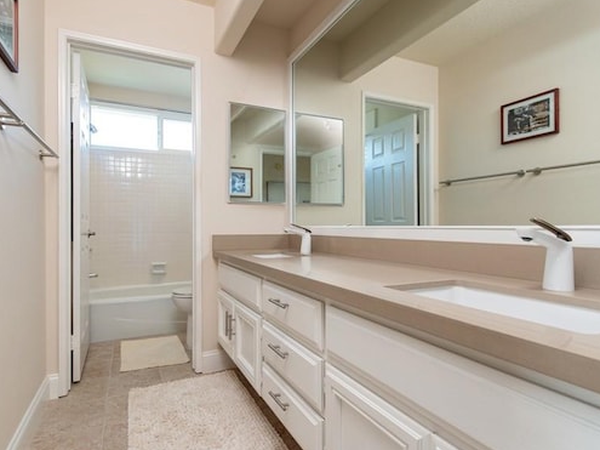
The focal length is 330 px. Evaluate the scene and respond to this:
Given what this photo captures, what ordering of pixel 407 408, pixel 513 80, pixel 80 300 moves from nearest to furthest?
pixel 407 408 < pixel 513 80 < pixel 80 300

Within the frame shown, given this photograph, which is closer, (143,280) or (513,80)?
(513,80)

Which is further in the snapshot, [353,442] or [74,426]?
[74,426]

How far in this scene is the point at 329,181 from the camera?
215 centimetres

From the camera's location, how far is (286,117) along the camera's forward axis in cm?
241

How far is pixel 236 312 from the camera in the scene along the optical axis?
70.1 inches

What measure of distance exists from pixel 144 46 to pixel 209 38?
42cm

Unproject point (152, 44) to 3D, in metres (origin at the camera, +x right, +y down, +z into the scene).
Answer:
(-0.92, -1.12, 2.03)

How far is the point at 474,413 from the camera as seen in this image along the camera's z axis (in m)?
0.58

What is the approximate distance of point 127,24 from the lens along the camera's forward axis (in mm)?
1968

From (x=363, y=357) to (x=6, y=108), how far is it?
1.32m

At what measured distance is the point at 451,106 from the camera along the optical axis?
4.36ft

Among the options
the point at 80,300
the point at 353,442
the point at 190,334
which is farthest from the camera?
the point at 190,334

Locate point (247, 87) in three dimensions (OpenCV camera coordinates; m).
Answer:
(-0.37, -0.95, 2.30)

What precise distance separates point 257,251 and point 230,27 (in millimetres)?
1330

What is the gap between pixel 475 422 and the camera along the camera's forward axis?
0.58m

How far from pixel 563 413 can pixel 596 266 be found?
1.96 feet

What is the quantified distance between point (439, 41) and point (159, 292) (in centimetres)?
335

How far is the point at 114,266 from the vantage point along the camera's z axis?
3.39 metres

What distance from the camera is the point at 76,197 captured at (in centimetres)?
192

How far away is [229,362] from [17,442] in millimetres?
1165

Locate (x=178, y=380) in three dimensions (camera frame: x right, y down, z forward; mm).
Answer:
(-759, 967, 2017)
